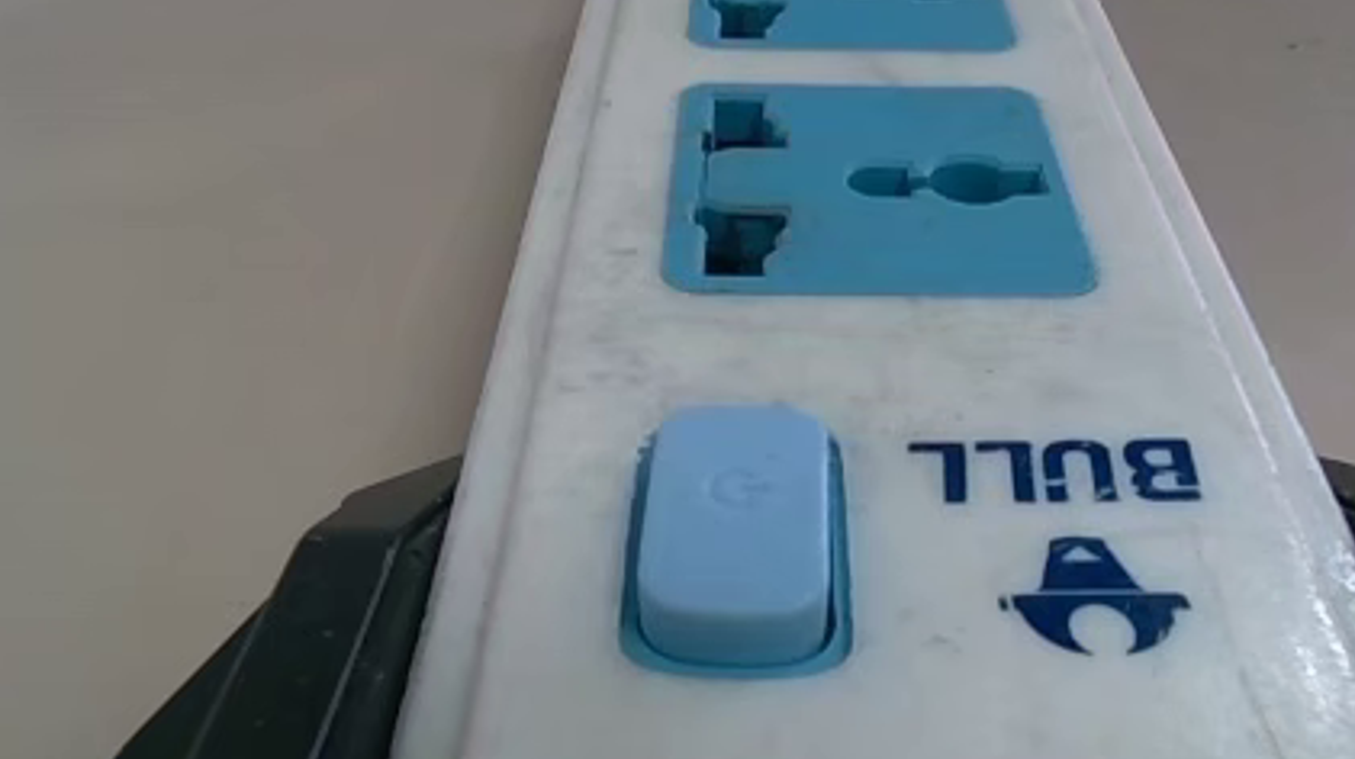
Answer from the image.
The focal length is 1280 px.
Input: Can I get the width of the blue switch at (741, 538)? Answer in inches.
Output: Probably around 0.5 inches.
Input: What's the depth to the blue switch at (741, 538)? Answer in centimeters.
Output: Its depth is about 7.1 centimeters.
